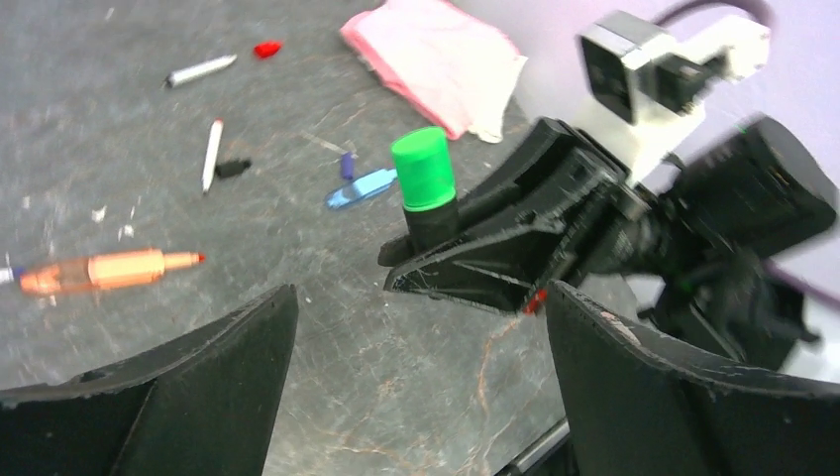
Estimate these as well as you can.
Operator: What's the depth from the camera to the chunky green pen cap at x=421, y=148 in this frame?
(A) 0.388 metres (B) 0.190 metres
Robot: (B)
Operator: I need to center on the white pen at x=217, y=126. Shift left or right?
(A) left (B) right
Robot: (A)
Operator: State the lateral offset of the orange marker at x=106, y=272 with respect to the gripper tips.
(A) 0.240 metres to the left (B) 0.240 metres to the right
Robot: (A)
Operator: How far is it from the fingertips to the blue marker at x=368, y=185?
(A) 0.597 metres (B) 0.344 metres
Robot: (B)
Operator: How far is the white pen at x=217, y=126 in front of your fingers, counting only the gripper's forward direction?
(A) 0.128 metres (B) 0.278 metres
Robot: (B)
